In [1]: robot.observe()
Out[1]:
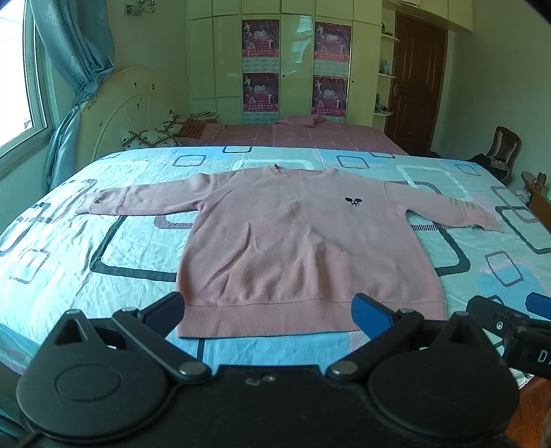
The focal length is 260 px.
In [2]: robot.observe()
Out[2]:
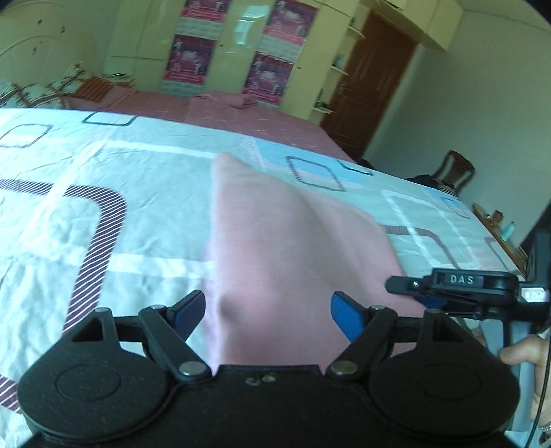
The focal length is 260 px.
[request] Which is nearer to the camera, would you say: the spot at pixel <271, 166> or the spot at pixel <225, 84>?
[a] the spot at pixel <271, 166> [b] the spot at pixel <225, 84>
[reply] a
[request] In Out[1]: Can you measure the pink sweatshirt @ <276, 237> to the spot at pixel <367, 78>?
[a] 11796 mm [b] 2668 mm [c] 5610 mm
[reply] b
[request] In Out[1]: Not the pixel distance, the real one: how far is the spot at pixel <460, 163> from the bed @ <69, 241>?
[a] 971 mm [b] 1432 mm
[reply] b
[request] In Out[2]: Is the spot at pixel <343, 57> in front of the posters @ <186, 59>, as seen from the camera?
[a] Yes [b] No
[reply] b
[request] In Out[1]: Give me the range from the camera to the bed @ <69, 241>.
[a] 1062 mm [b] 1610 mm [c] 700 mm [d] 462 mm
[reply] d
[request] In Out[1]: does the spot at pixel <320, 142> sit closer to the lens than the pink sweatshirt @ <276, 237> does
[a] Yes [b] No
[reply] b
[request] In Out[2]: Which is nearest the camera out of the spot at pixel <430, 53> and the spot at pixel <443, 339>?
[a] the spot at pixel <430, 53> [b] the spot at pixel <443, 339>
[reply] b
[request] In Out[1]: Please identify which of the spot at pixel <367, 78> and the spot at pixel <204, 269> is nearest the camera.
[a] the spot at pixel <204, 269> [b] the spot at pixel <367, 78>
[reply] a
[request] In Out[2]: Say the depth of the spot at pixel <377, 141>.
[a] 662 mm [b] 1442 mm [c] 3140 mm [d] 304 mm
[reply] c
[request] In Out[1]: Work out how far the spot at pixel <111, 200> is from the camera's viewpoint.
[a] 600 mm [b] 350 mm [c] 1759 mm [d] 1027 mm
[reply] a
